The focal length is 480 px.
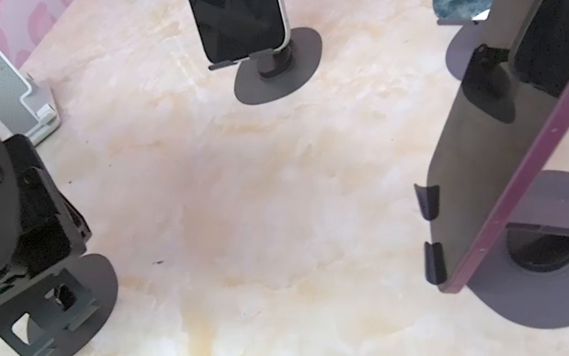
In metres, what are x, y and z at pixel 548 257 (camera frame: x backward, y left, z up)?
(-0.229, -0.132, -0.037)

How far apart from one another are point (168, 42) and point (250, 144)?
22.0cm

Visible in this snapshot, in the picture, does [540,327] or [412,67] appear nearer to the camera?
[540,327]

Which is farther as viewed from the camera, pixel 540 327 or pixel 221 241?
pixel 221 241

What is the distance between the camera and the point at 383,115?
0.34 m

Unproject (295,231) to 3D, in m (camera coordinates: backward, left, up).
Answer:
(-0.313, -0.008, -0.035)

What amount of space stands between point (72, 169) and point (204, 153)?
16.1 cm

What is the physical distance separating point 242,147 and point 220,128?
37 mm

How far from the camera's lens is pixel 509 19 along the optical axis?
170 mm

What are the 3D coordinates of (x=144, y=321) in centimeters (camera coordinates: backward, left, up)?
(-32.2, 9.6, -9.4)

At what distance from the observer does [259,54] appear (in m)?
0.37

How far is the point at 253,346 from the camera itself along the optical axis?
0.894 ft

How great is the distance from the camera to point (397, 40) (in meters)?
0.39

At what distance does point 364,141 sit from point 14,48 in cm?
66.3

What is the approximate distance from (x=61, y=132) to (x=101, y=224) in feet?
0.57

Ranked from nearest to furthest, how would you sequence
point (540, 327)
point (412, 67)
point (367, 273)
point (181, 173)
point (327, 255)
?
point (540, 327) < point (367, 273) < point (327, 255) < point (412, 67) < point (181, 173)

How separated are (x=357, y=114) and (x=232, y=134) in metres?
0.11

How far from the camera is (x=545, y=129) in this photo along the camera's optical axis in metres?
0.14

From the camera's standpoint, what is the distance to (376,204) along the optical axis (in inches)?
11.74

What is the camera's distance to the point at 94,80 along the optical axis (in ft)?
1.91

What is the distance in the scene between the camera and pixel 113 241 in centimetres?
39.0

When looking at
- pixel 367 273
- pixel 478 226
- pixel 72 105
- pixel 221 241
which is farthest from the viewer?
pixel 72 105

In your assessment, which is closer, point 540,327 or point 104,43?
point 540,327
